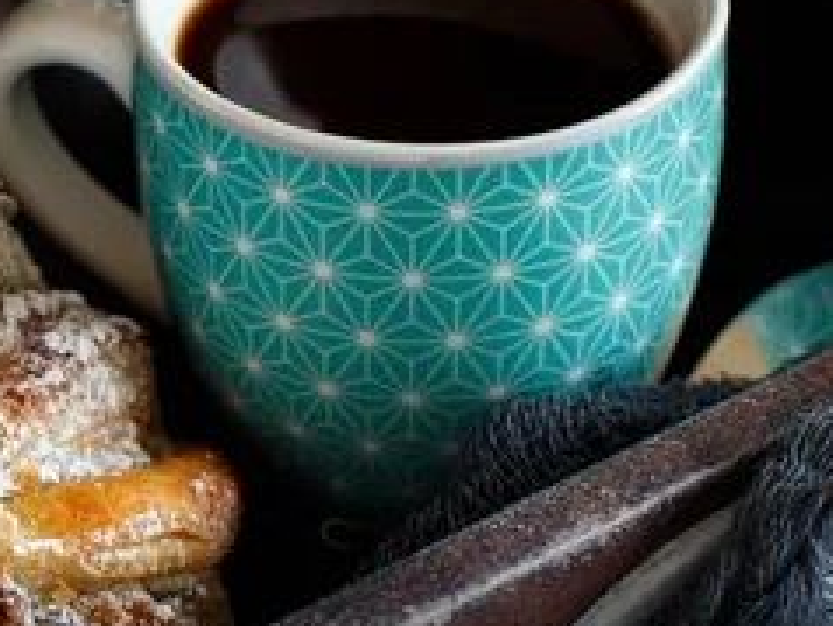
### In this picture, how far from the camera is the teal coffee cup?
56.1 centimetres

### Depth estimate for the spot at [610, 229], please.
56.6 centimetres

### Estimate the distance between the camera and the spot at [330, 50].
60.3 centimetres

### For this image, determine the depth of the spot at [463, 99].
59.0 centimetres

